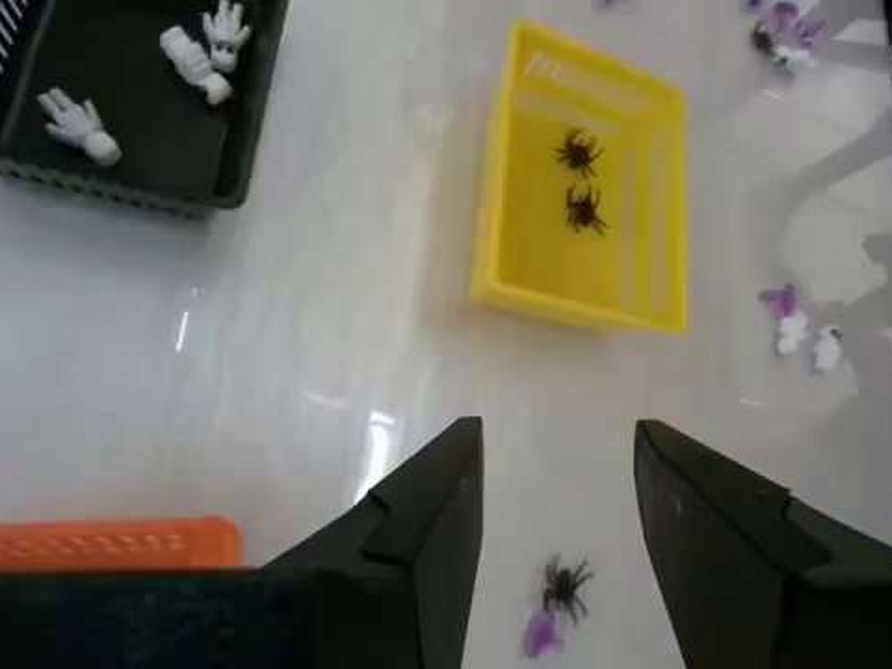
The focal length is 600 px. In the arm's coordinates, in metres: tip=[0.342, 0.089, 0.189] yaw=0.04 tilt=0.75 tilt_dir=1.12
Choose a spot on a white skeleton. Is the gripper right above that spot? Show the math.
White skeleton: pixel (75, 129)
Going straight down, the gripper lands at: (365, 493)
Gap right in the picture ≈ -0.135 m
Gap up in the picture ≈ 0.145 m
Picture right, in the arm's axes = (cos(yaw), sin(yaw)) = (cos(0.04), sin(0.04)) = (0.999, 0.040)
Picture up, in the arm's axes = (-sin(yaw), cos(yaw)) = (-0.040, 0.999)
Move = gap right · picture right + gap up · picture up = -0.135 · (0.999, 0.040) + 0.145 · (-0.040, 0.999) = (-0.141, 0.139) m
Target = tip + move = (0.342, 0.089) + (-0.141, 0.139) = (0.201, 0.228) m
Length of the move = √((-0.141)² + 0.139²) = 0.198 m
Lined up (within 0.02 m)? 0.198 ≥ 0.02, so no
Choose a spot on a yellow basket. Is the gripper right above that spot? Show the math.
Yellow basket: pixel (578, 277)
Going straight down, the gripper lands at: (365, 493)
Gap right in the picture ≈ 0.116 m
Gap up in the picture ≈ 0.125 m
Picture right, in the arm's axes = (cos(yaw), sin(yaw)) = (cos(0.04), sin(0.04)) = (0.999, 0.040)
Picture up, in the arm's axes = (-sin(yaw), cos(yaw)) = (-0.040, 0.999)
Move = gap right · picture right + gap up · picture up = 0.116 · (0.999, 0.040) + 0.125 · (-0.040, 0.999) = (0.111, 0.130) m
Target = tip + move = (0.342, 0.089) + (0.111, 0.130) = (0.453, 0.219) m
Length of the move = √(0.111² + 0.130²) = 0.171 m
Lined up (within 0.02 m)? 0.171 ≥ 0.02, so no
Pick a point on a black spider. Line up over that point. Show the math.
Black spider: pixel (565, 582)
Going straight down, the gripper lands at: (365, 493)
Gap right in the picture ≈ 0.106 m
Gap up in the picture ≈ -0.043 m
Picture right, in the arm's axes = (cos(yaw), sin(yaw)) = (cos(0.04), sin(0.04)) = (0.999, 0.040)
Picture up, in the arm's axes = (-sin(yaw), cos(yaw)) = (-0.040, 0.999)
Move = gap right · picture right + gap up · picture up = 0.106 · (0.999, 0.040) + (-0.043) · (-0.040, 0.999) = (0.108, -0.039) m
Target = tip + move = (0.342, 0.089) + (0.108, -0.039) = (0.450, 0.050) m
Length of the move = √(0.108² + (-0.039)²) = 0.115 m
Lined up to begin with (within 0.02 m)? 0.115 ≥ 0.02, so no
